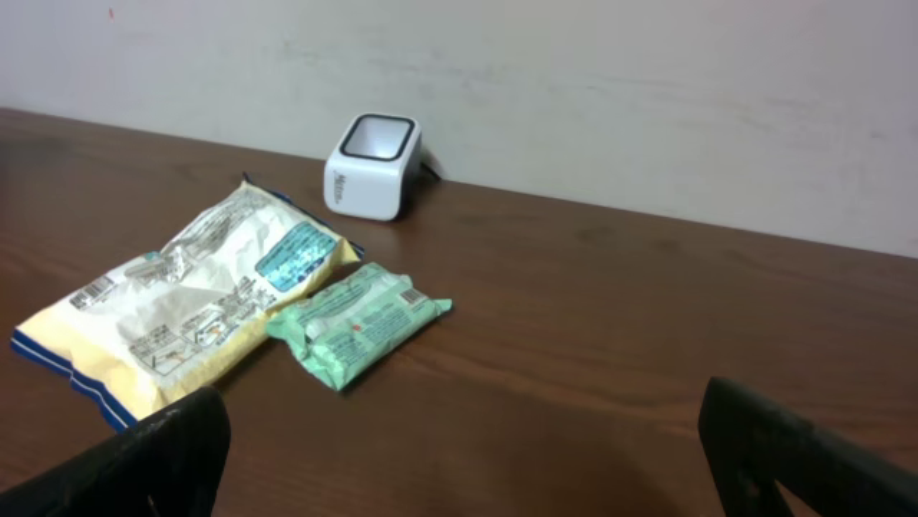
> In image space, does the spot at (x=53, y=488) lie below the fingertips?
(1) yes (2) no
1
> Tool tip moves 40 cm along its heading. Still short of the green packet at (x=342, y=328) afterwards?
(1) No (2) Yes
1
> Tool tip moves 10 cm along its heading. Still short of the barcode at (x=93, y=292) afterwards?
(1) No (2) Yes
2
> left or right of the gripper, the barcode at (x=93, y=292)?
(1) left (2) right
1
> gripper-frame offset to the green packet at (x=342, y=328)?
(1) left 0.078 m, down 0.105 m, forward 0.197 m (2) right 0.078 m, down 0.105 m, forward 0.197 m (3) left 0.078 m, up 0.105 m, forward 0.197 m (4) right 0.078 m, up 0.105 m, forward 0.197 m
1
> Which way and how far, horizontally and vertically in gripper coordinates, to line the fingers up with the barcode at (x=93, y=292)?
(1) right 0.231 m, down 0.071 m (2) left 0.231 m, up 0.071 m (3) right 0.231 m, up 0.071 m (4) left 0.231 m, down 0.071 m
4
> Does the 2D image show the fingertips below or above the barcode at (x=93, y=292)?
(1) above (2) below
2
